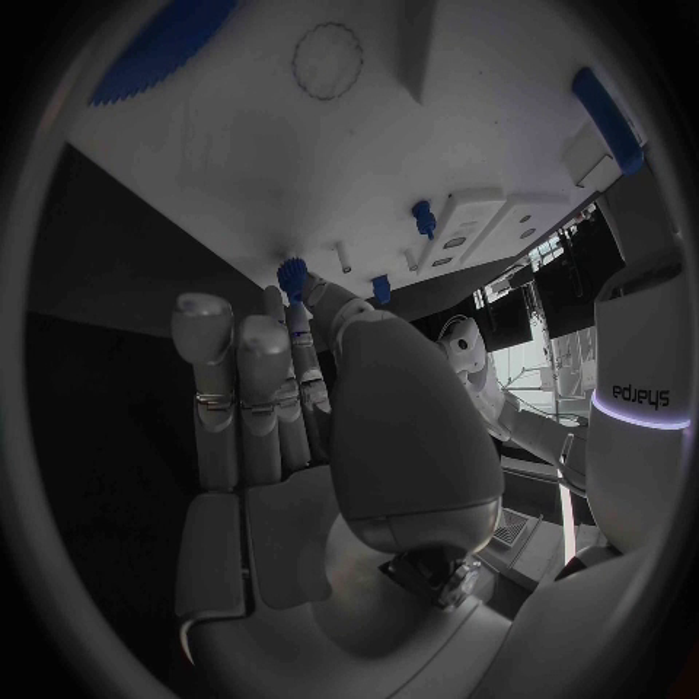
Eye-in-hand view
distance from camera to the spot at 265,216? ~9.3 centimeters
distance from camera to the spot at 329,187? ~8.9 centimeters
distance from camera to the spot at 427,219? ~11.7 centimeters
